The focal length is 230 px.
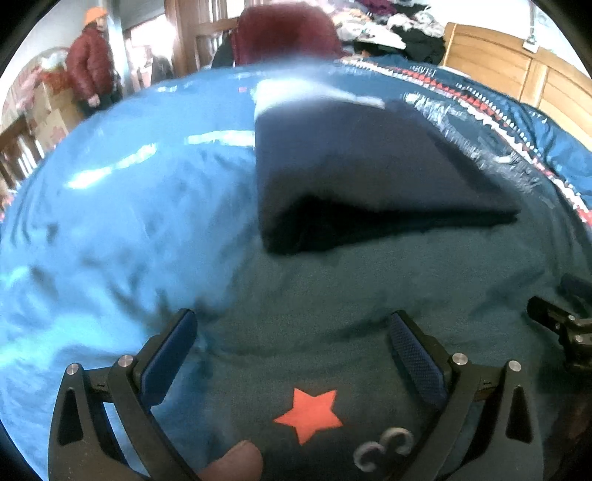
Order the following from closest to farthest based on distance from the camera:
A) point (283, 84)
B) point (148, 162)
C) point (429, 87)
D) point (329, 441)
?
point (329, 441) < point (148, 162) < point (283, 84) < point (429, 87)

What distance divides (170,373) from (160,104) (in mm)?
609

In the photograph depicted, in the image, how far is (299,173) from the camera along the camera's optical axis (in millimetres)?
143

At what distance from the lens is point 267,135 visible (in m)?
0.19

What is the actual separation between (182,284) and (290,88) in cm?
34.4

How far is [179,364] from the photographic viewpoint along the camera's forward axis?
3.18 inches

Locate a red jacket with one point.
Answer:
(91, 70)

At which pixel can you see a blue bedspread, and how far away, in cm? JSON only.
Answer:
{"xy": [110, 222], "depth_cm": 15.6}

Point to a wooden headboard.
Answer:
[518,70]

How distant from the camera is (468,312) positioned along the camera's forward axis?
0.10 metres

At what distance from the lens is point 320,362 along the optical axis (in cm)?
9.6

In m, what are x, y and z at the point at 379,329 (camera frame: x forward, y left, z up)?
(0.104, -0.042, -0.041)

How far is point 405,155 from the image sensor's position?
0.17 meters

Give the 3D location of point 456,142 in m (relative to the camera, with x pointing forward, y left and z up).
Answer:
(0.257, -0.243, 0.161)

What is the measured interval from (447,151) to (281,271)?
22.4 cm

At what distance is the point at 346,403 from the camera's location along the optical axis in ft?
0.27

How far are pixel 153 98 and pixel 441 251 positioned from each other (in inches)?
30.80

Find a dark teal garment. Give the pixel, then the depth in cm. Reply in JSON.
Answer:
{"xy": [333, 296], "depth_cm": 11.6}

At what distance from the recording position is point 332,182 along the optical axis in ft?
0.44

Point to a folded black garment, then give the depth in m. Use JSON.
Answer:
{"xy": [351, 167], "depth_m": 0.147}

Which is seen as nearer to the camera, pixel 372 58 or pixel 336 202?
pixel 336 202

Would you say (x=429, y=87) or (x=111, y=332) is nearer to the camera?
(x=111, y=332)
